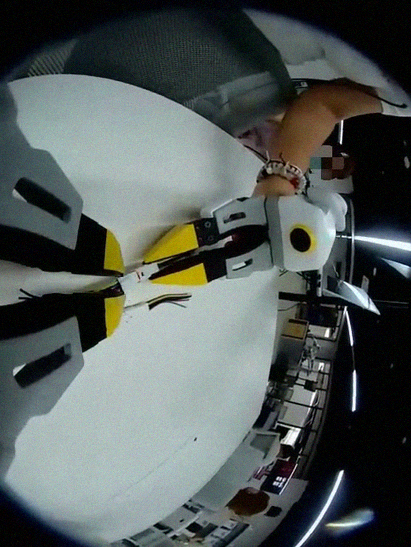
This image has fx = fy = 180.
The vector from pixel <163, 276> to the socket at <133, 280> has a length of three centimetres.
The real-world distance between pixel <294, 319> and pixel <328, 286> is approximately five hundred forty-three centimetres.
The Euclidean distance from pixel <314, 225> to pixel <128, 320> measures eighteen centimetres.
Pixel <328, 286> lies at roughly fifty-three centimetres from the camera.
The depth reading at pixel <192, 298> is twenty-three centimetres.
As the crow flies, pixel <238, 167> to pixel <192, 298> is twenty-seven centimetres.
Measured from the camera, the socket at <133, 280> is fourteen centimetres away.
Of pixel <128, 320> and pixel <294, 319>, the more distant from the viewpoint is pixel <294, 319>.
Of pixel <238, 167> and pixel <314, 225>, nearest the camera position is pixel <314, 225>.
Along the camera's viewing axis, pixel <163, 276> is fifteen centimetres out.
